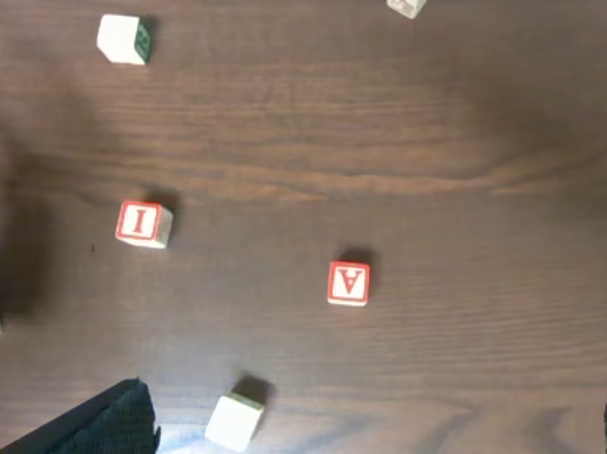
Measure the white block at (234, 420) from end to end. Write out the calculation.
True size ≈ 3.6 cm
Opposite edges: (224, 446), (243, 398)
Apparent size = √((243 - 224)² + (446 - 398)²) = 52 px
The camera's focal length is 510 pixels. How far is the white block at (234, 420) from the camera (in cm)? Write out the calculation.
Depth = focal length × true size / apparent size = 510 × 3.6 / 52 = 35.3 cm
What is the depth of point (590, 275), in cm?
43.5
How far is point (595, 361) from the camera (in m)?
0.421
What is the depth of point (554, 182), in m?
0.450
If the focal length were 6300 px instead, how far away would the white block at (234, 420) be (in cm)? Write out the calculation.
Depth = focal length × true size / apparent size = 6300 × 3.6 / 52 = 436.2 cm
